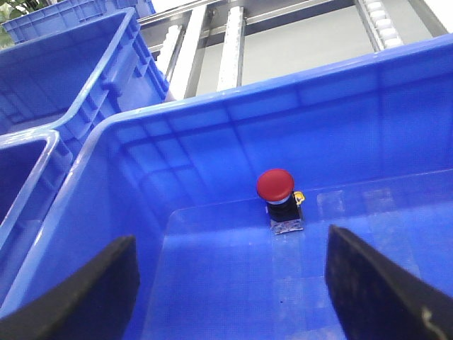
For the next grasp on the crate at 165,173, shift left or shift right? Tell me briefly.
To reach the crate at 165,173, the hand has to go left.
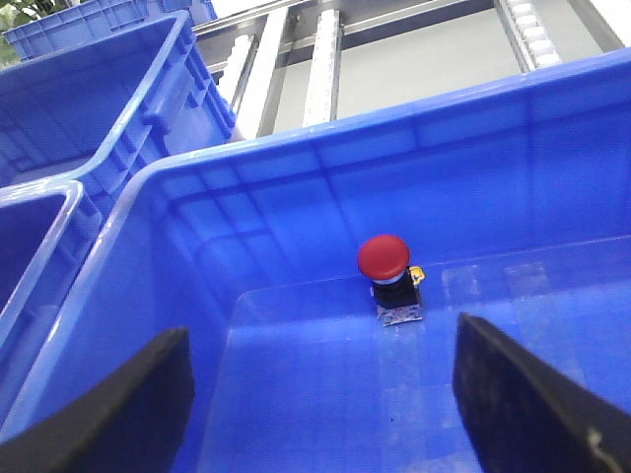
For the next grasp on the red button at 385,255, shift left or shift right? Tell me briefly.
To reach the red button at 385,255, the hand has to go right.
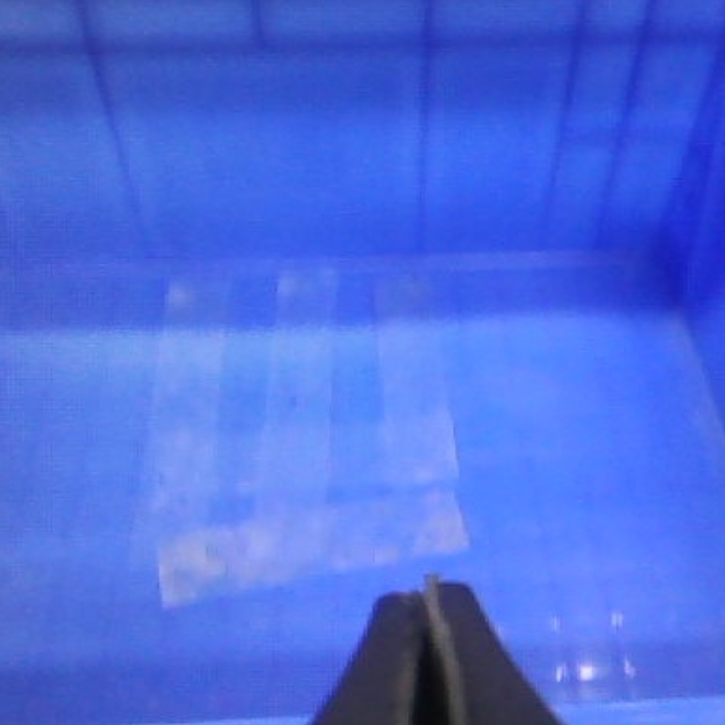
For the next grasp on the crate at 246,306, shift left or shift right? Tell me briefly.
To reach the crate at 246,306, the hand has to go left.
